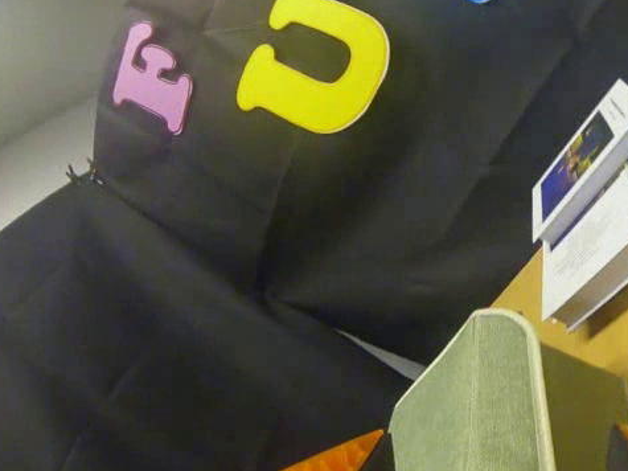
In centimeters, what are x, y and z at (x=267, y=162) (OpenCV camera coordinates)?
(-11.6, -19.0, 100.0)

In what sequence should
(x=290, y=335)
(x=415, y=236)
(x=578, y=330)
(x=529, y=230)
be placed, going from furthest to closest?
1. (x=290, y=335)
2. (x=415, y=236)
3. (x=529, y=230)
4. (x=578, y=330)

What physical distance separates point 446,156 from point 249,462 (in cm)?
81.5

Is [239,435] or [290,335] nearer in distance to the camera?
[239,435]

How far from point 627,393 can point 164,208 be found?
1.219m

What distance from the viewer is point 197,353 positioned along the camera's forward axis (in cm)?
96.7

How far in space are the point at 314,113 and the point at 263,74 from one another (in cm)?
15.8

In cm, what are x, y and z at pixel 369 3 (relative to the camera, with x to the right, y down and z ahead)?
(5.2, -49.4, 71.1)

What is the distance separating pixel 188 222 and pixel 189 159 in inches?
8.46

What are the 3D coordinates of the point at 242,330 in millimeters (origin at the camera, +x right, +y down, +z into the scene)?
(-191, 256, 1060)

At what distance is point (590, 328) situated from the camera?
0.411 m

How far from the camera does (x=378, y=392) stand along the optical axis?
1015 millimetres

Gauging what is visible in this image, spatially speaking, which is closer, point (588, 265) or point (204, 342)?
point (588, 265)

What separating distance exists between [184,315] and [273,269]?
283 millimetres

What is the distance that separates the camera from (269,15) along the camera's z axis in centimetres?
81.2

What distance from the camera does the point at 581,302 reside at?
1.251 ft

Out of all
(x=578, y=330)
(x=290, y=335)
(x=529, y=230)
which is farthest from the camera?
(x=290, y=335)

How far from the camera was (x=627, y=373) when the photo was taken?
305mm

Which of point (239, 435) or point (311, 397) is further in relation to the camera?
point (311, 397)

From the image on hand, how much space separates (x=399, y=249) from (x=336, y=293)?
0.811ft

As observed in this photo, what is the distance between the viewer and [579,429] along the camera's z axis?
0.790 feet

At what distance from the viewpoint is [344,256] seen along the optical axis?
105.1cm

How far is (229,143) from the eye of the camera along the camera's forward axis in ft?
3.347
